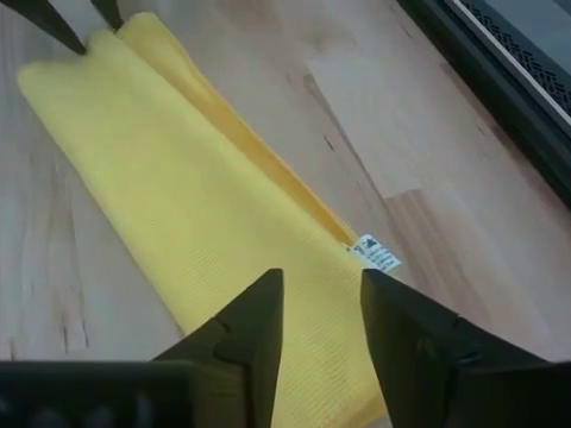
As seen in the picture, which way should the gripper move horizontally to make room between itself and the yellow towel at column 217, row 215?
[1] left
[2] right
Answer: 2
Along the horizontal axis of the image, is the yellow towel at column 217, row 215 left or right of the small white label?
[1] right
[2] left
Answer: 2
